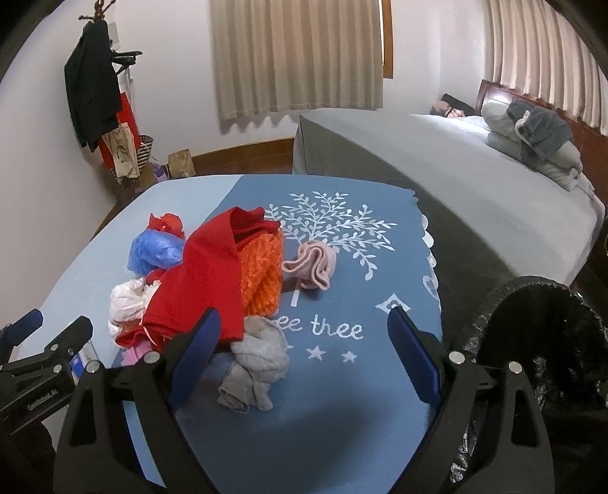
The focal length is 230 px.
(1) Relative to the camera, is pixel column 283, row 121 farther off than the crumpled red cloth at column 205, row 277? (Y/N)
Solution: Y
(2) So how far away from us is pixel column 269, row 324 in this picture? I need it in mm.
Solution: 172
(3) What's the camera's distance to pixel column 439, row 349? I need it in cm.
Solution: 7.1
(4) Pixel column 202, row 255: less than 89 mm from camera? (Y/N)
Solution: N
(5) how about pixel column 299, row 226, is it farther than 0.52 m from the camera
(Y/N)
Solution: N
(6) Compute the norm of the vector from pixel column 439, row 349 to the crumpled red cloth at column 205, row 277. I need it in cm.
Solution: 15.0
